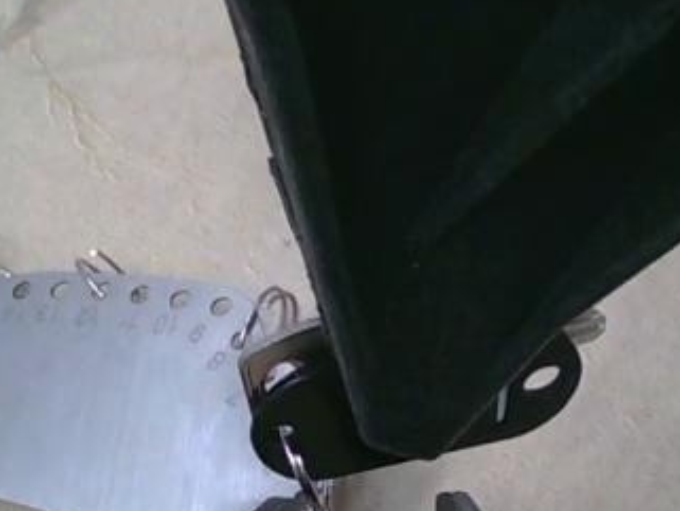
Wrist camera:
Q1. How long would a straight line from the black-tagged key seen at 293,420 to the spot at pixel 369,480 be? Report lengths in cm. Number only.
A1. 6.8

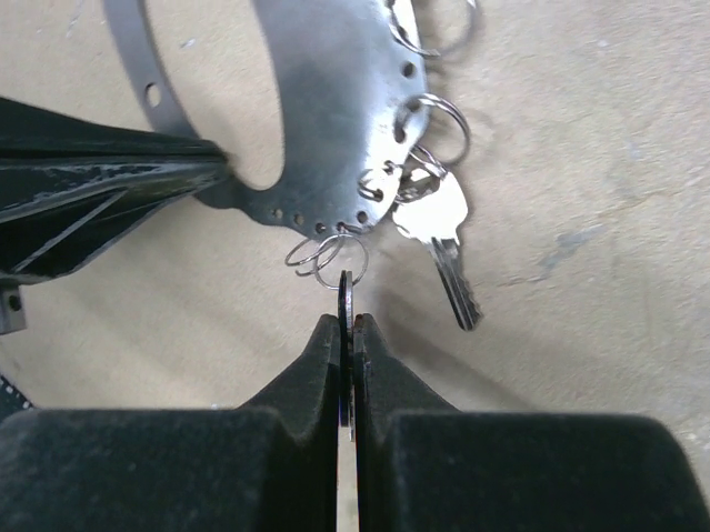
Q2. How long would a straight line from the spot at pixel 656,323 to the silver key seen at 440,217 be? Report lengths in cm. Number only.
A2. 6.6

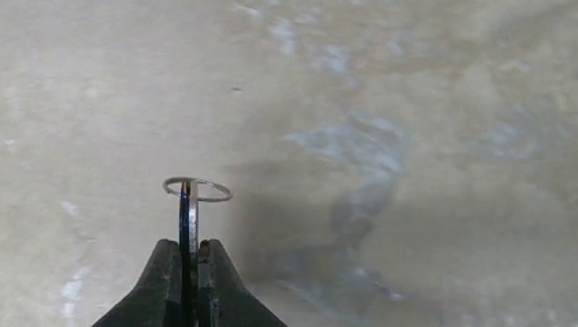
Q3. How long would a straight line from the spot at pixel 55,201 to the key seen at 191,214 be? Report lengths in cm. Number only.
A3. 6.3

